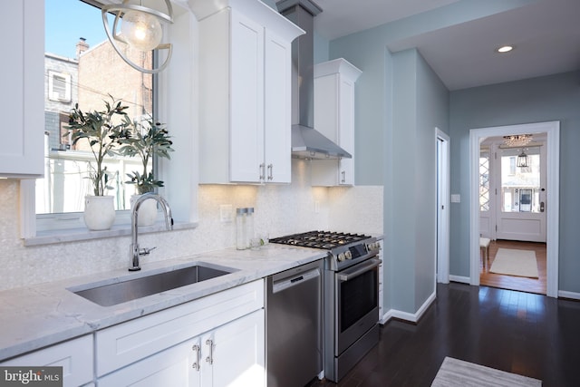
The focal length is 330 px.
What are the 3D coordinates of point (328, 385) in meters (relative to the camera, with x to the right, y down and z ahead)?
(0.27, 1.34, 2.27)

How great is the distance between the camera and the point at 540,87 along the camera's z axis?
420 centimetres

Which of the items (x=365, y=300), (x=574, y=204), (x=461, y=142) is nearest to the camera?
(x=365, y=300)

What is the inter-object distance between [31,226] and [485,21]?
3520 millimetres

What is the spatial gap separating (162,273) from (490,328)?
10.2ft

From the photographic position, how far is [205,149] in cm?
218

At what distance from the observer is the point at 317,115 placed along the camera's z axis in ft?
10.8

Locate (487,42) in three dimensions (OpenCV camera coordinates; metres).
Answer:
(1.94, -1.49, 3.22)

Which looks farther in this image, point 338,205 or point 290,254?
point 338,205

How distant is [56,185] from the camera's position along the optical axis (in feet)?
5.87

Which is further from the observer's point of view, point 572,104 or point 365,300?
point 572,104

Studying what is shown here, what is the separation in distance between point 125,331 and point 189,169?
1137mm

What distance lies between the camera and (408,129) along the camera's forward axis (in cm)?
330

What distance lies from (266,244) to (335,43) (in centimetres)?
237

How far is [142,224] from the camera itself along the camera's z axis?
1929 mm

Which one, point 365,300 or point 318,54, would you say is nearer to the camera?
point 365,300

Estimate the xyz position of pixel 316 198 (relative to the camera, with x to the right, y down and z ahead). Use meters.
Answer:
(0.29, 0.05, 3.49)

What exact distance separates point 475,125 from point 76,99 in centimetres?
474

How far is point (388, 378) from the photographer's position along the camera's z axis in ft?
7.66

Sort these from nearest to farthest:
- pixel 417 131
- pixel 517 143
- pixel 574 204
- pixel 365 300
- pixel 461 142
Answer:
pixel 365 300 → pixel 417 131 → pixel 574 204 → pixel 461 142 → pixel 517 143

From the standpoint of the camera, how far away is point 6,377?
0.96 metres

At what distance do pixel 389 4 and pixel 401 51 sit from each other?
59cm

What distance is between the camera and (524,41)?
127 inches
